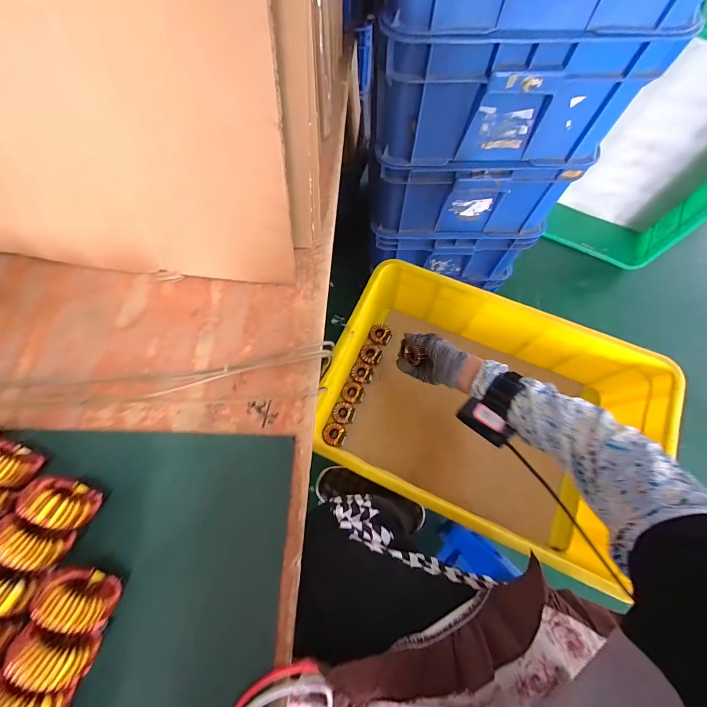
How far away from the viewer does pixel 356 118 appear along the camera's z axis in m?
1.056

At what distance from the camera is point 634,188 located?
1.080 meters

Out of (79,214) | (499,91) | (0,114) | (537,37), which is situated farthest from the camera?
(499,91)

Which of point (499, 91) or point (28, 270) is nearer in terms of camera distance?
point (28, 270)

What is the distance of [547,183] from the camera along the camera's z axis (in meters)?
0.626

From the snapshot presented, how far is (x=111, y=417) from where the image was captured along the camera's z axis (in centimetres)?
31.6

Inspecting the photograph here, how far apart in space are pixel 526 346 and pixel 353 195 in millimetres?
823

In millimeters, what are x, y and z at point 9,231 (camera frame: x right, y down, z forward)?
(-372, -132, 349)

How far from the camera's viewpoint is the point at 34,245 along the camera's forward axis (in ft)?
1.169

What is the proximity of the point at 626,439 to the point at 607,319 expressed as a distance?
1.066m

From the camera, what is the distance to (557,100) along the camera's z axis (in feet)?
1.580

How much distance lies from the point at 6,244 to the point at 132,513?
0.337 metres

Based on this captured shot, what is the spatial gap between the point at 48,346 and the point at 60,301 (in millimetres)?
54

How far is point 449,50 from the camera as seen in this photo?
42.6 centimetres

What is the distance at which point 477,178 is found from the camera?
24.32 inches

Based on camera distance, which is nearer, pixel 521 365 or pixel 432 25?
pixel 432 25

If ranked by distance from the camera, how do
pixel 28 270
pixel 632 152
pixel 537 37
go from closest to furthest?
1. pixel 28 270
2. pixel 537 37
3. pixel 632 152

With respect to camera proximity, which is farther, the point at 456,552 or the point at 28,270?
the point at 456,552

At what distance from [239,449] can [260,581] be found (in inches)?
4.41

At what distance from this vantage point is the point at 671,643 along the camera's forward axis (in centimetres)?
22.0

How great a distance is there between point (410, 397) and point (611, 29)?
2.105 feet

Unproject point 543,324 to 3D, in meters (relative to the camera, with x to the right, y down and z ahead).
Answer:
(0.360, -0.056, 0.609)

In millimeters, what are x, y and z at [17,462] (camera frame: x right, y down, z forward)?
(-275, 90, 263)
